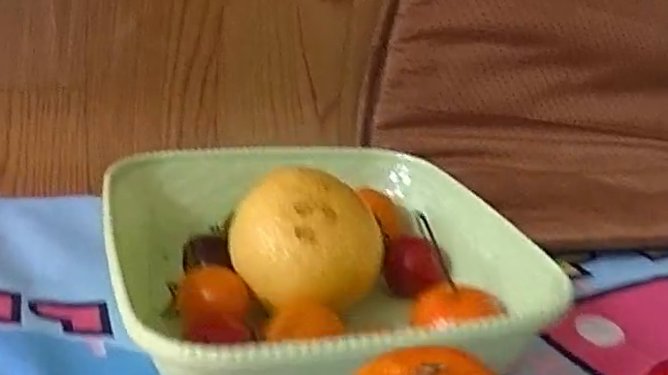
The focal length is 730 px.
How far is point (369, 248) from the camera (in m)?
0.306
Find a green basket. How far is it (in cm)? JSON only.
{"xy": [160, 200], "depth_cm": 33.8}
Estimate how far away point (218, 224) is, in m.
0.356
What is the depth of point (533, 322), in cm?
26.0
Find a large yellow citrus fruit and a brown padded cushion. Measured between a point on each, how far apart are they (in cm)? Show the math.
Large yellow citrus fruit: at (305, 238), depth: about 28.6 cm
Brown padded cushion: at (558, 50), depth: about 54.3 cm
Difference across the image: about 20.7 cm
Depth difference = 54.3 - 28.6 = 25.7 cm
Distance = sqrt(difference across the image^2 + depth difference^2) = sqrt(20.7^2 + 25.7^2) = 33.0 cm
